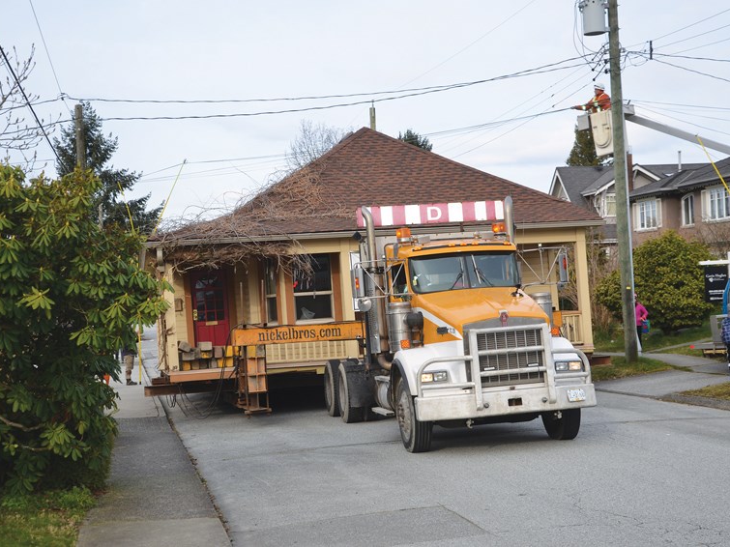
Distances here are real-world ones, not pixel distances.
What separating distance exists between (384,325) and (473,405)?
2.93m

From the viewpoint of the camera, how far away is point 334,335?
16.9 meters

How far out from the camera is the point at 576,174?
60061mm

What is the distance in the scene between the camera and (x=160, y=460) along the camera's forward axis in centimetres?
1270

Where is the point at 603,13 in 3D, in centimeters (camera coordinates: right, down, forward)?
(577, -630, 2185)

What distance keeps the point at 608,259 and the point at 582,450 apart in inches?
1016

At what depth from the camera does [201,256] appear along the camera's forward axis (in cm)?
1921

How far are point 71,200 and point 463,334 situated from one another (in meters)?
5.25

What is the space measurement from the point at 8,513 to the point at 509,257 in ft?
25.3

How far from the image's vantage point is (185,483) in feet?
34.9

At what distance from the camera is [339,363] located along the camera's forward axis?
54.4ft

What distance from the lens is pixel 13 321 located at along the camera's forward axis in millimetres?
8775

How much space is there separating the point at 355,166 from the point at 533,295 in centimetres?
1130

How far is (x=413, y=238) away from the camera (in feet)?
44.6

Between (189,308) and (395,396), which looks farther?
(189,308)

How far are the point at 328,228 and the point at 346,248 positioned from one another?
62 cm

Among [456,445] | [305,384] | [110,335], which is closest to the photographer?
[110,335]

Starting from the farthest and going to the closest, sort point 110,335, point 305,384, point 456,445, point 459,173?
point 459,173 > point 305,384 > point 456,445 > point 110,335

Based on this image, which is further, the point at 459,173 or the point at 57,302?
the point at 459,173

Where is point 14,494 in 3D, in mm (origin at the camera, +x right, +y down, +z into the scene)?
(-3552, 2236, 9095)

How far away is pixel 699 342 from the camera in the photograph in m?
26.6

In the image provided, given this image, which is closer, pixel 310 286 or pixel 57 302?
pixel 57 302

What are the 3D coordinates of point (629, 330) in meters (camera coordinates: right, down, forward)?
(6.34, 1.35, 21.62)
